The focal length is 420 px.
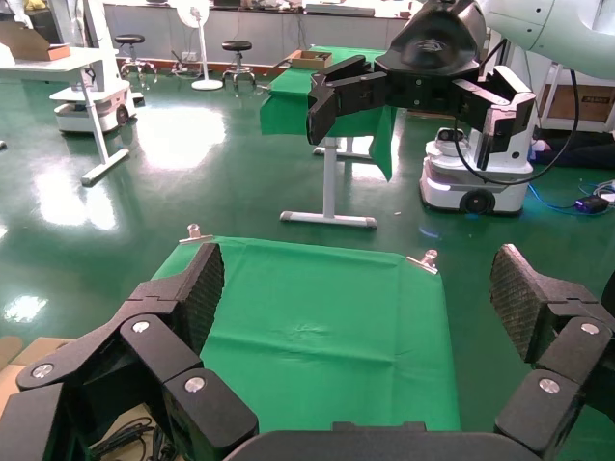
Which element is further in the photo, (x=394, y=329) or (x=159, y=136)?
(x=159, y=136)

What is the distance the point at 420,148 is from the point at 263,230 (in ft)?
5.224

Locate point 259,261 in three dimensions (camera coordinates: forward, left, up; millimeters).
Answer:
(887, 99, -66)

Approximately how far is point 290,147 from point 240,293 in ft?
8.329

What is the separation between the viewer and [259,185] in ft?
8.873

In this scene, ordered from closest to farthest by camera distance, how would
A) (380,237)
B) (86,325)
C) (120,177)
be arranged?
(86,325)
(380,237)
(120,177)

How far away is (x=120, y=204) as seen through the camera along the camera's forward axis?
2491 mm

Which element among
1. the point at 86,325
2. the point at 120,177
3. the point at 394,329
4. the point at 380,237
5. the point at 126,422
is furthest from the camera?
the point at 120,177

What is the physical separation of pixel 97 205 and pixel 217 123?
144.2cm

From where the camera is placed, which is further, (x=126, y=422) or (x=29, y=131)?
(x=29, y=131)

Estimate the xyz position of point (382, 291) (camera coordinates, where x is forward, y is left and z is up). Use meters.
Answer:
(0.818, -0.149, -0.121)

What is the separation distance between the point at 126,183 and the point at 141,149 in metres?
0.523

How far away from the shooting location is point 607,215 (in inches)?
94.06

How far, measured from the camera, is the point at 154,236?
7.337 feet

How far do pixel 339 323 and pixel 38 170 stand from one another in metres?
2.821

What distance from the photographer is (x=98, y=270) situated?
78.83 inches

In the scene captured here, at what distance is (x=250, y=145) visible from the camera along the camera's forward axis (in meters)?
3.246

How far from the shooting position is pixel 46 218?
92.96 inches

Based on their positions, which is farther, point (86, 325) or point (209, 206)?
point (209, 206)

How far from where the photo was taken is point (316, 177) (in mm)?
2809

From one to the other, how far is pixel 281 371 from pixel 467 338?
120.3 cm

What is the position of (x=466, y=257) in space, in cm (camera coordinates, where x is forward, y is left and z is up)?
(206.7, -80.3, -13.4)

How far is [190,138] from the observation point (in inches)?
131.61
